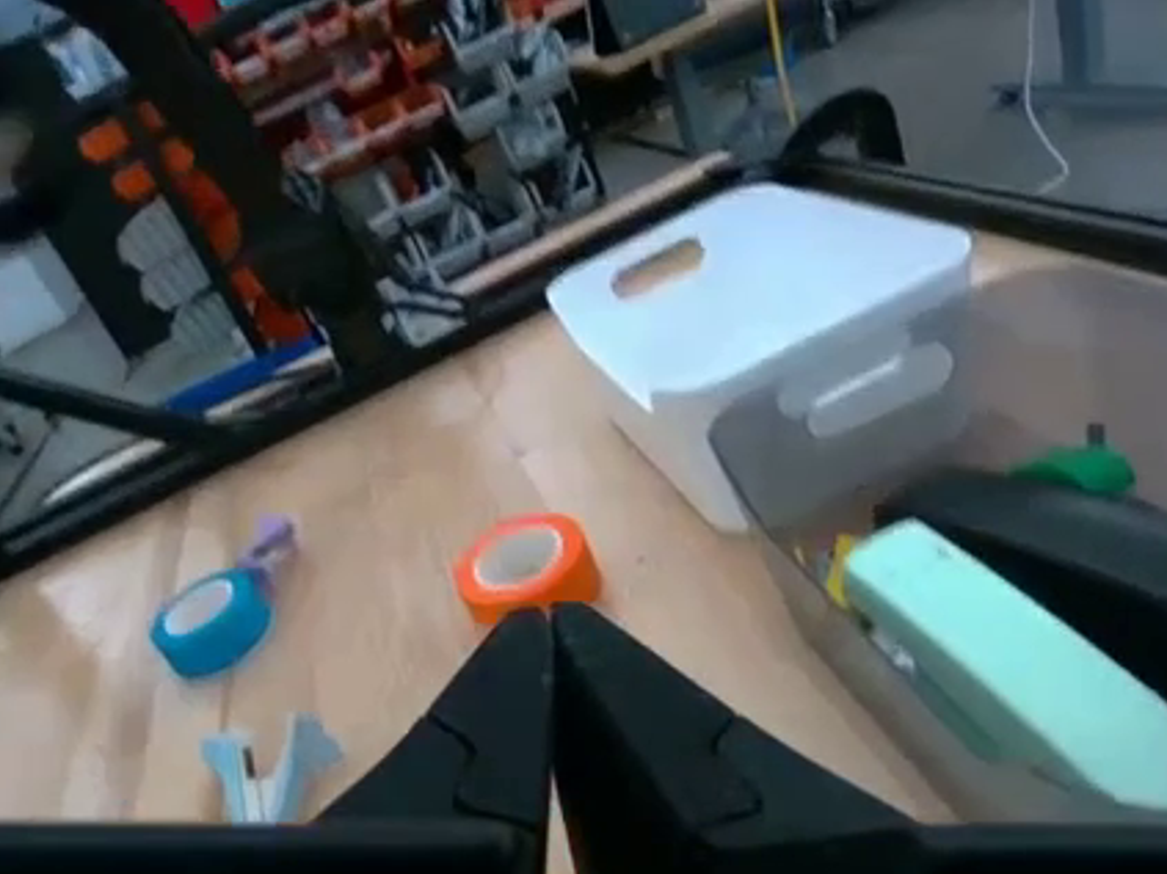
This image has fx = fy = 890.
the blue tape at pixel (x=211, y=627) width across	6.0 centimetres.
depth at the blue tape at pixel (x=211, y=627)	46.9 centimetres.
